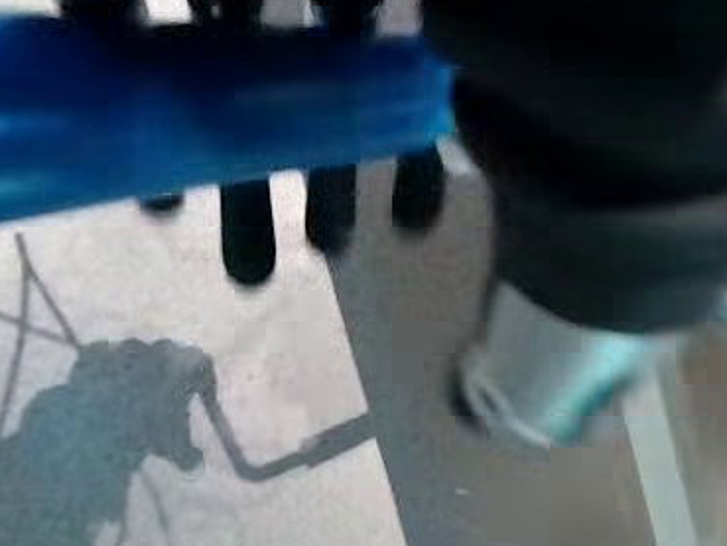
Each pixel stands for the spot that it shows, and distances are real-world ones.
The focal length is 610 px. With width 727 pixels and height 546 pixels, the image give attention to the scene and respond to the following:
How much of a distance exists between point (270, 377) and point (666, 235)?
0.415m

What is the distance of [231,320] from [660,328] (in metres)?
0.391

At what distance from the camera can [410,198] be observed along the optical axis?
18.5 centimetres

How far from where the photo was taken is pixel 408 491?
520mm

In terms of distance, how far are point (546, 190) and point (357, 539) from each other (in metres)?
0.465

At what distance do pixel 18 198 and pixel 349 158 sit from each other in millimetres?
61

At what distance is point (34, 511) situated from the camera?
1.190 ft

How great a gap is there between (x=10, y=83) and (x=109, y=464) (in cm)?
36.0

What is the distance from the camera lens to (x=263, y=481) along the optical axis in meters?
0.451

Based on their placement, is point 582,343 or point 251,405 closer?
point 582,343

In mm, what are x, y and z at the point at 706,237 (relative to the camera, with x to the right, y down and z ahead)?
(41, -4, 79)

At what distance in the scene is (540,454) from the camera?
61.3 centimetres

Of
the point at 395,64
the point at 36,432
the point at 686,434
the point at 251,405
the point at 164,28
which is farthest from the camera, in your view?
the point at 251,405

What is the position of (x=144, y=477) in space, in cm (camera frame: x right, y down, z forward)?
(-15.2, 14.2, 40.4)

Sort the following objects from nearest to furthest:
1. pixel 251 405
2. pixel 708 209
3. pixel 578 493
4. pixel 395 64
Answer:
pixel 708 209 < pixel 395 64 < pixel 251 405 < pixel 578 493

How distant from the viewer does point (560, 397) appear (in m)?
0.112

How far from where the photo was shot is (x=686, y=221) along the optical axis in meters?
0.078

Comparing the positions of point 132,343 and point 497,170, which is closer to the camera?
point 497,170

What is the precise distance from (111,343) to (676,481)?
384 millimetres

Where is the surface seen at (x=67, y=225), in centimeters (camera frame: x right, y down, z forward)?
(-19.5, -3.1, 40.2)

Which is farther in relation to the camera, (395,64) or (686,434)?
(686,434)

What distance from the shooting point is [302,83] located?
10.8 cm

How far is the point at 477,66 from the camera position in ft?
0.233
